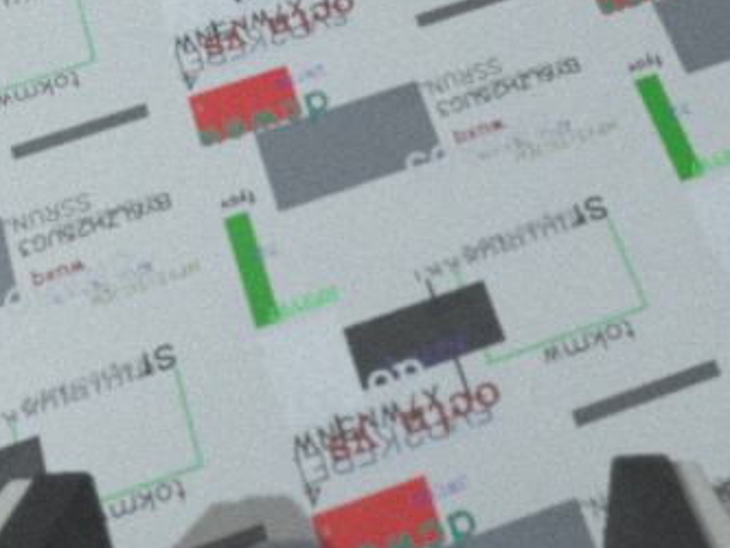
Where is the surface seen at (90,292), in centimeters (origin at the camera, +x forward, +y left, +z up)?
(12.3, 4.3, -0.3)

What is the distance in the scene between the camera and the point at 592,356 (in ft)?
0.366

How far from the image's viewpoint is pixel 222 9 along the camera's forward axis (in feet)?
0.437

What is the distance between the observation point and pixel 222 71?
0.427 feet

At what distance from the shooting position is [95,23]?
0.444 feet

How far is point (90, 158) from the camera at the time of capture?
0.422 ft

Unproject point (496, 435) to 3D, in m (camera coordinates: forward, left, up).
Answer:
(0.110, -0.019, -0.024)

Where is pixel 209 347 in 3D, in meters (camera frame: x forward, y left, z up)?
(0.119, 0.024, -0.011)

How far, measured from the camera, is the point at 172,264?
12.3 centimetres

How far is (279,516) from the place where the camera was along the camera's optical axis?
0.111m

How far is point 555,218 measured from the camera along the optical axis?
11.7 cm

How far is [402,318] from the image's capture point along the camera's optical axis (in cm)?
11.6
